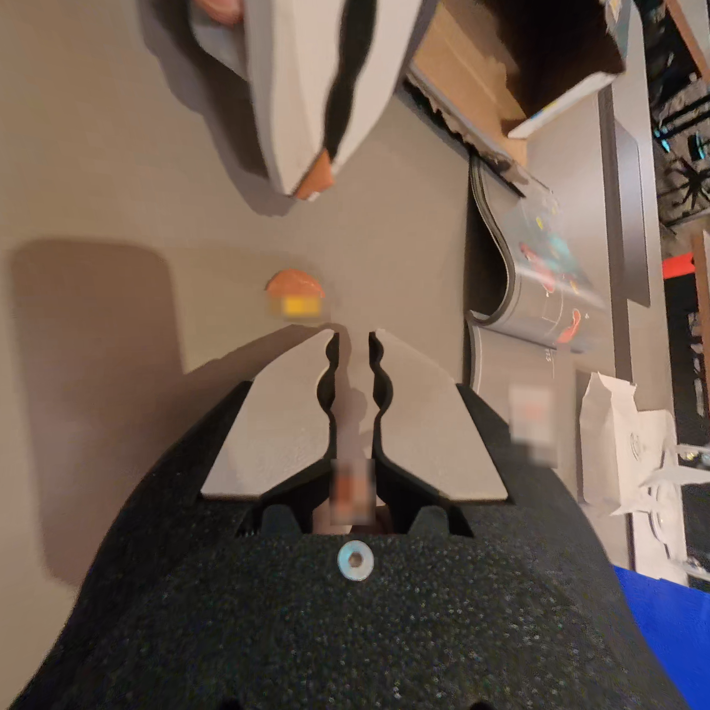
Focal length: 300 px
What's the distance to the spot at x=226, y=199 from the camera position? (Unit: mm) 141 millimetres
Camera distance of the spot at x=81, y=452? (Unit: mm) 108 millimetres
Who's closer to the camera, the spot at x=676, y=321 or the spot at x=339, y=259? the spot at x=339, y=259
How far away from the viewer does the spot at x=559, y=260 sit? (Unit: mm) 248 millimetres
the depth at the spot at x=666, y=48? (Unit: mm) 1609 millimetres
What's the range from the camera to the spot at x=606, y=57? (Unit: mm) 217 millimetres
